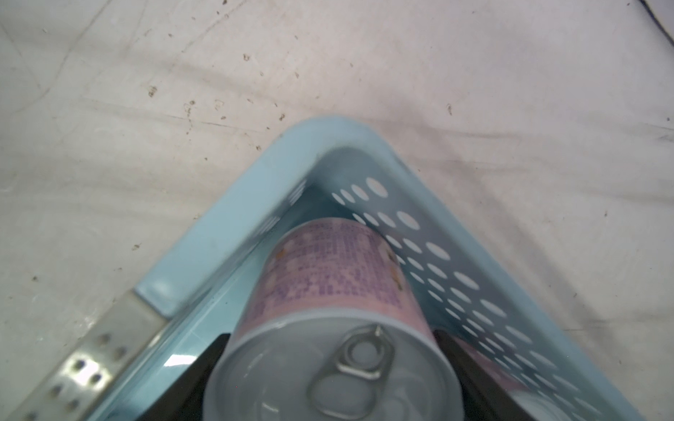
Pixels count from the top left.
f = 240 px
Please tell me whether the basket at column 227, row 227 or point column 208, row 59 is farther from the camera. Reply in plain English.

Of the two, the basket at column 227, row 227 and point column 208, row 59, the farther is point column 208, row 59.

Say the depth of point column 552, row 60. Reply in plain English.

The z-distance from the camera to point column 552, row 60 is 7.2 inches.

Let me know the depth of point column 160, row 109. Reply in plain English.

The camera is separated from point column 160, row 109 by 5.0 inches.

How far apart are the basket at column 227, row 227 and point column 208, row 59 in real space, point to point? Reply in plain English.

The distance of the basket at column 227, row 227 from point column 208, row 59 is about 4.7 inches.

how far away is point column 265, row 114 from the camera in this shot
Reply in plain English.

The camera is separated from point column 265, row 114 by 5.5 inches.

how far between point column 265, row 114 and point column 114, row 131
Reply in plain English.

From point column 265, row 114 to point column 114, row 131 it is 3.0 inches.

